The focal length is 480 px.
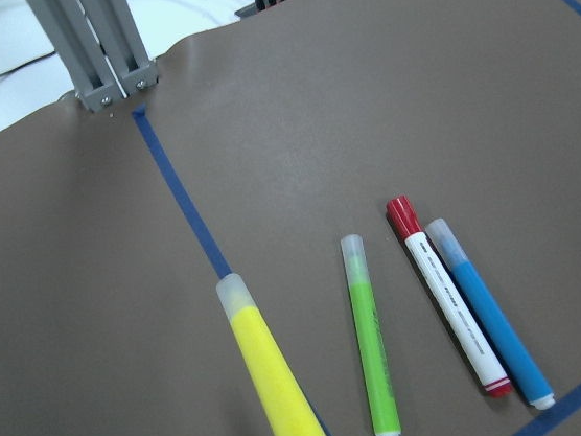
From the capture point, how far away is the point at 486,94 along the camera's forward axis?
16.22 inches

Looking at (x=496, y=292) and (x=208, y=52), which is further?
(x=208, y=52)

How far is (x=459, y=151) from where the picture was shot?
0.388 meters

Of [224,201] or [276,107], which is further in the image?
[276,107]

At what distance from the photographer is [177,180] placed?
15.13 inches

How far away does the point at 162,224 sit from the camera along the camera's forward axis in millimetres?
368

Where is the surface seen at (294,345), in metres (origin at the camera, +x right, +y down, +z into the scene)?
(0.002, 0.086, 0.325)

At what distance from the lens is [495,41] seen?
437mm

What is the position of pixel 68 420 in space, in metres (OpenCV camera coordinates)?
(-0.144, 0.131, 0.308)

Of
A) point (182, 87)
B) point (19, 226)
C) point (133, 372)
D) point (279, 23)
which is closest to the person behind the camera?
point (133, 372)

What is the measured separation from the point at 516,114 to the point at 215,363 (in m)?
0.309

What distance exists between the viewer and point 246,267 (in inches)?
13.81

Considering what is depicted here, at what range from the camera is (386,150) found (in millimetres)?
391

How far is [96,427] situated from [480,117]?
1.205 ft

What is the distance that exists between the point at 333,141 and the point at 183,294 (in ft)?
0.559

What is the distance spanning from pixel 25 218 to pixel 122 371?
151mm

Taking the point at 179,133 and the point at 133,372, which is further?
the point at 179,133

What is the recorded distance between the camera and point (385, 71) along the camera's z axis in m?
0.427

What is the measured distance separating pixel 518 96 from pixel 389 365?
9.95 inches

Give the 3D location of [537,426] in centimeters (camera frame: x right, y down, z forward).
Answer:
(15.1, 12.7, 29.9)

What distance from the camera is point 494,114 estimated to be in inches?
15.85

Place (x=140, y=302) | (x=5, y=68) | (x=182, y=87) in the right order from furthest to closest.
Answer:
(x=5, y=68), (x=182, y=87), (x=140, y=302)

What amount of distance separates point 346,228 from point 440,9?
0.807 ft
